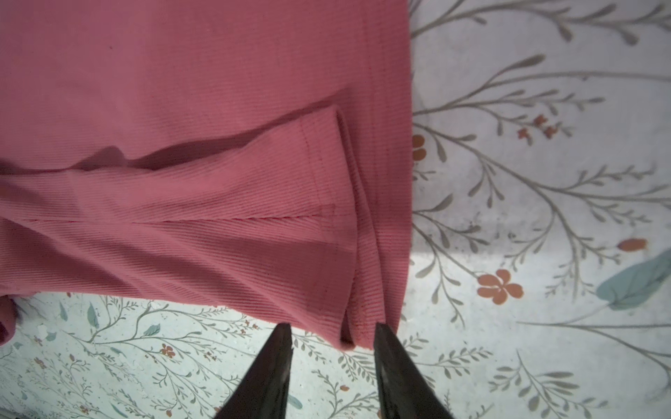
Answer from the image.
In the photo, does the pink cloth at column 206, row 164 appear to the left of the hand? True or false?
True
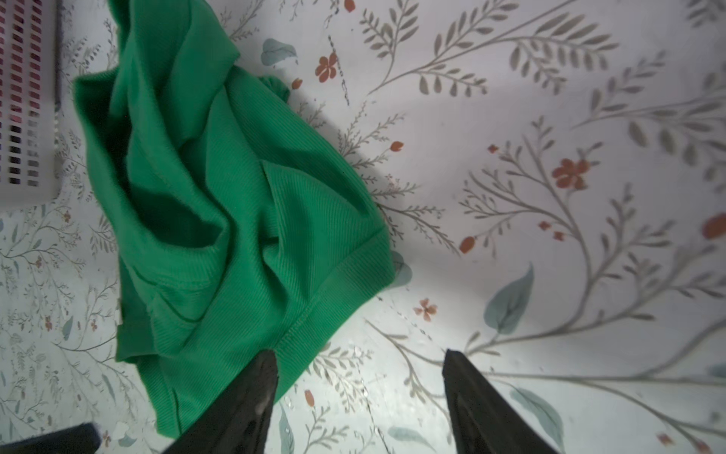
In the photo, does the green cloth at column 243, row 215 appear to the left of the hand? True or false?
True
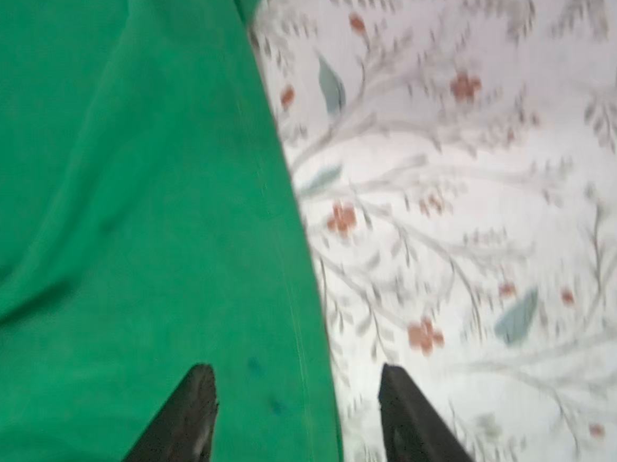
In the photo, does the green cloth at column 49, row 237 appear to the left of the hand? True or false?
True
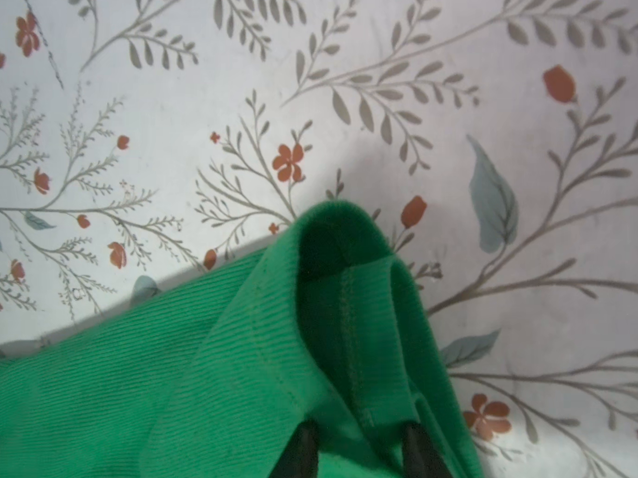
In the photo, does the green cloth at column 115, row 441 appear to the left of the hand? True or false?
True
